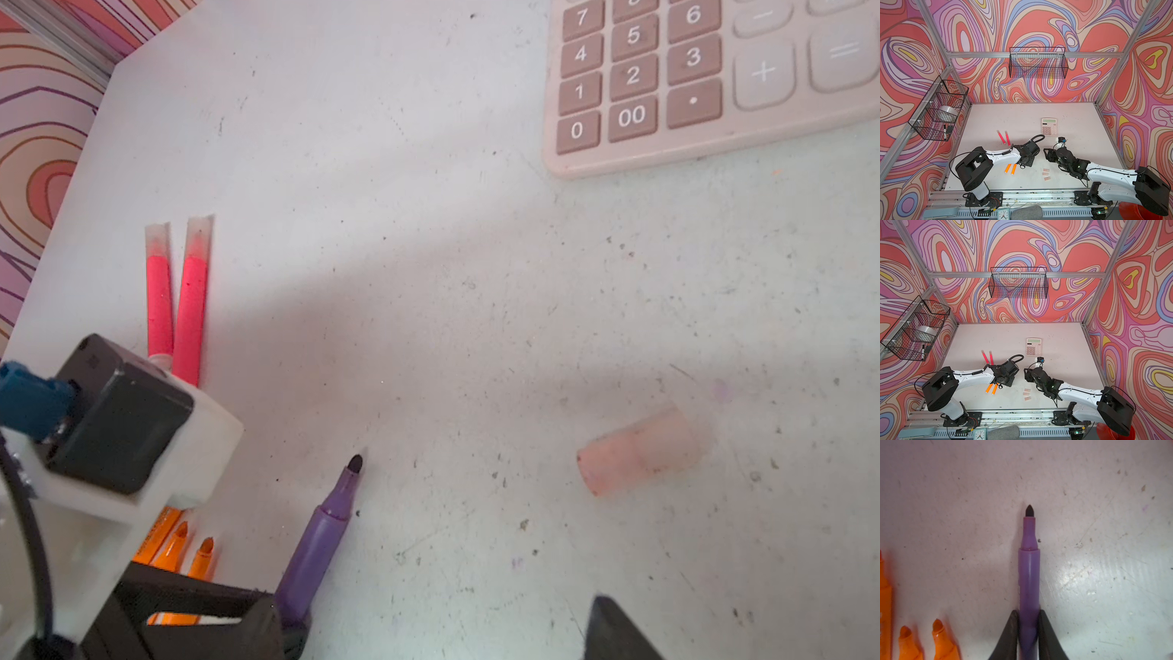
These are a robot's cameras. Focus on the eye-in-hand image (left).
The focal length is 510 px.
the pink calculator at [728, 30] offset above or below gripper aim (wrist camera): Up: 9.7 centimetres.
lateral correction for the pink calculator at [728, 30]: Right.
remaining TCP advance to the pink calculator at [728, 30]: 15.1 centimetres.
